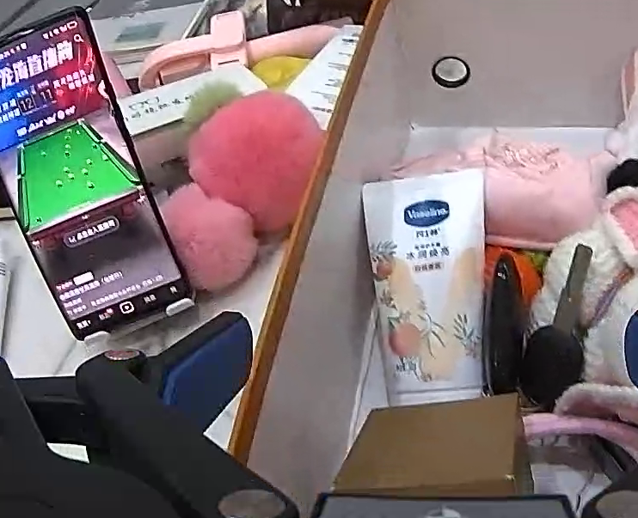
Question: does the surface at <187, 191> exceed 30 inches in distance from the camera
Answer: No

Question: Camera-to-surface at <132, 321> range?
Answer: 13.3 inches

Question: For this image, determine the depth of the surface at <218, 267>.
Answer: 13.5 inches

